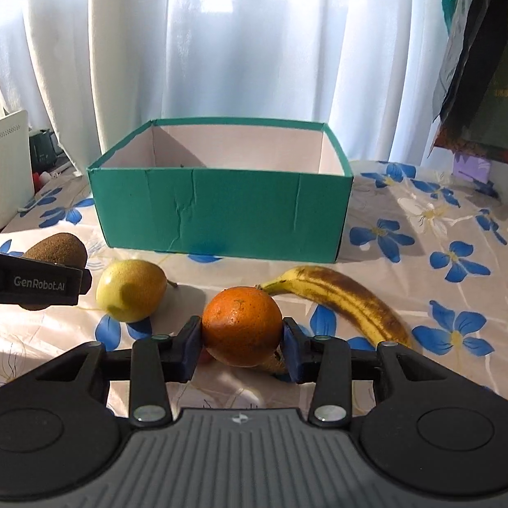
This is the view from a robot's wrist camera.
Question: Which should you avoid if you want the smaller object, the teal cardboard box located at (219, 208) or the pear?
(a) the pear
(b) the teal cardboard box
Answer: (b)

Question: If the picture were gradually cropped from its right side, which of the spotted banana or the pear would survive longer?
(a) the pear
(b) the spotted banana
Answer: (a)

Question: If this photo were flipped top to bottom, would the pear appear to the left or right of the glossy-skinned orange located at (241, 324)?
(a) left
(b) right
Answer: (a)

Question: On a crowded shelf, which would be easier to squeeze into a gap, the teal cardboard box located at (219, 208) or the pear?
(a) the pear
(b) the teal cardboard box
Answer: (a)

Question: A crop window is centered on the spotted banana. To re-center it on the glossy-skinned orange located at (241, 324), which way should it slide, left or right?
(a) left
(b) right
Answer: (a)

